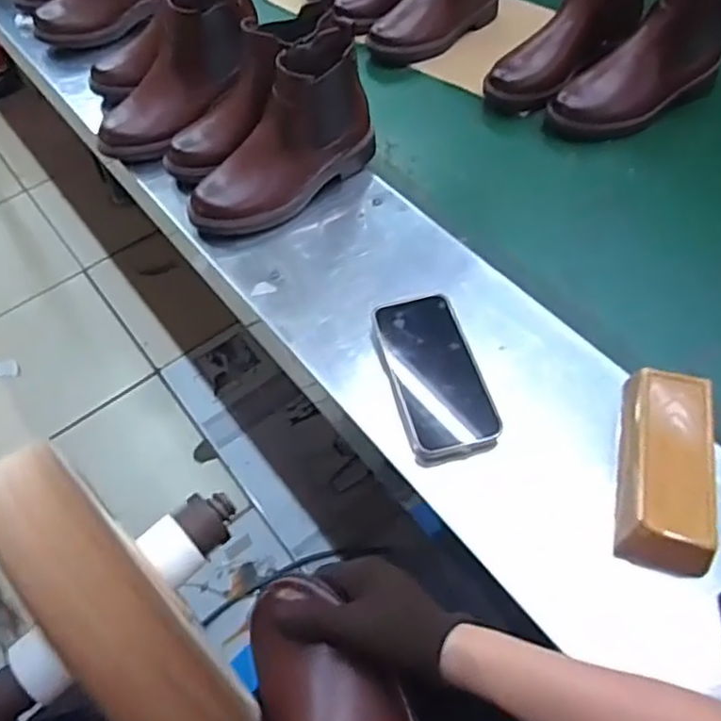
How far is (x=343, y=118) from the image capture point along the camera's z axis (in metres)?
0.739

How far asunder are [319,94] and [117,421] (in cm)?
99.1

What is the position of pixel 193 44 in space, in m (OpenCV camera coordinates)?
(-0.208, -0.393, 0.796)

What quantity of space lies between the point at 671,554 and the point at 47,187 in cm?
190.6

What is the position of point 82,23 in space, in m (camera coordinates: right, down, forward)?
(-0.421, -0.511, 0.956)

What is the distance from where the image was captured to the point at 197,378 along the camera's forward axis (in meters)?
1.524

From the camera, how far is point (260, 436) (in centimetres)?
147.0

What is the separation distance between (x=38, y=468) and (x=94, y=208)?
5.143ft

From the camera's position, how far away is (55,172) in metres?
1.914

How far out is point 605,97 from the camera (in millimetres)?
837

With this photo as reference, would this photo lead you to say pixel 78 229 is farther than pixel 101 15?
Yes

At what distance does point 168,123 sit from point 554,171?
51.8cm

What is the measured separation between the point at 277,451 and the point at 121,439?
33.6cm

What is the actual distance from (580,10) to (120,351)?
1196 mm

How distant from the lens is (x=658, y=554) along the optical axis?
0.537 metres

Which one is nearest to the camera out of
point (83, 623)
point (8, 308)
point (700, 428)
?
point (83, 623)

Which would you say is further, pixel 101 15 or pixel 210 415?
pixel 210 415

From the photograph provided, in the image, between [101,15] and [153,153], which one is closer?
[153,153]

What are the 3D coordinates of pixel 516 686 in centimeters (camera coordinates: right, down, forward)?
(9.4, 19.8, 44.6)

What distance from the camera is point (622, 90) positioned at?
836 mm

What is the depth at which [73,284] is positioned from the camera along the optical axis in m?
1.685

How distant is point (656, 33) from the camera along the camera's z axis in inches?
31.27

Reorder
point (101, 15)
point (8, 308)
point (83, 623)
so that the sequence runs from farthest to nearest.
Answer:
point (8, 308) → point (101, 15) → point (83, 623)
